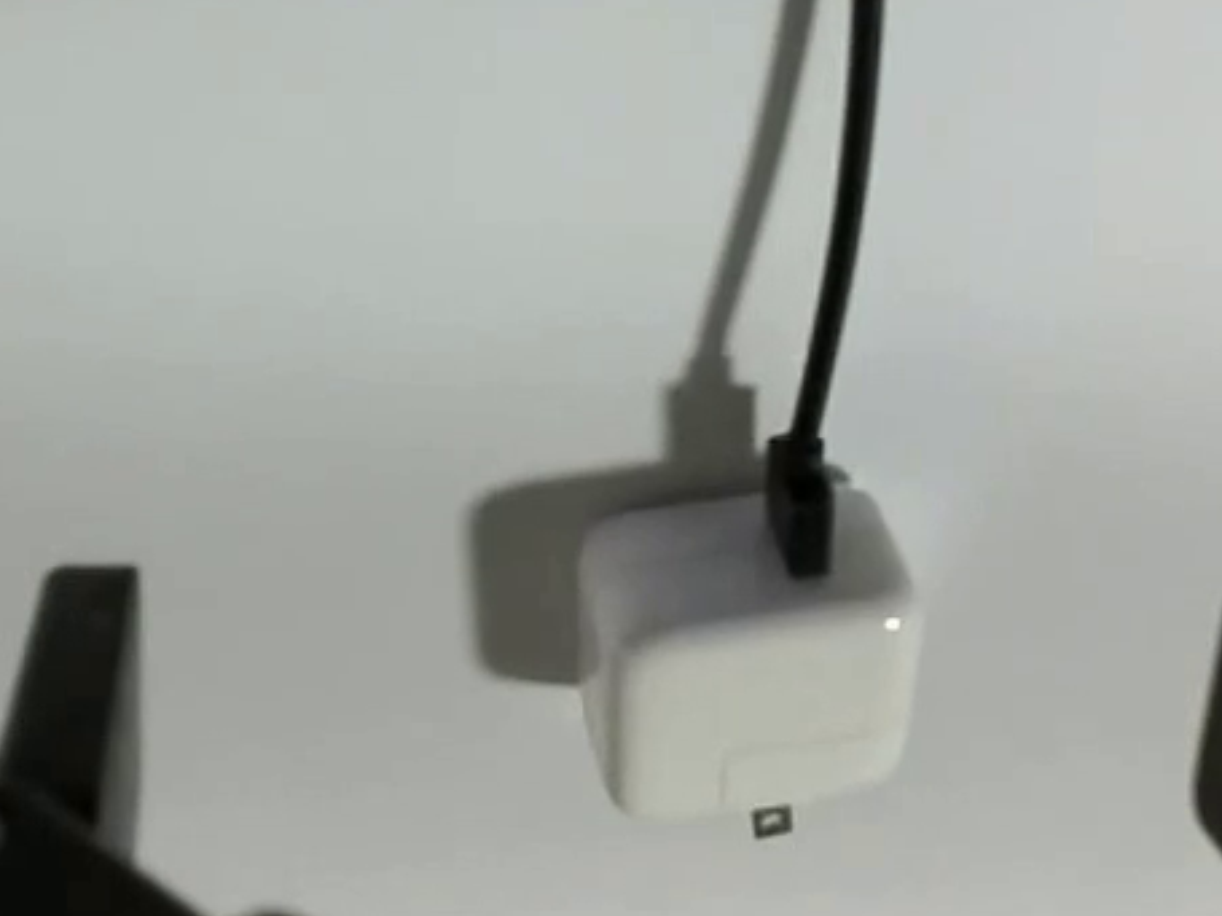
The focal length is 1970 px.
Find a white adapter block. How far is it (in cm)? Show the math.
Pixel: (747, 662)
Edges: (584, 667), (916, 640)
Size in the image = sqrt((916 - 584)^2 + (667 - 640)^2) = 333 px
True size: about 4.7 cm
Distance = focal length * true size / size in the image = 1970 * 4.7 / 333 = 27.8 cm
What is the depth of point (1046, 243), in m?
0.27
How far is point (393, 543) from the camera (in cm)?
29.9
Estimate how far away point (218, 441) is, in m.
0.28
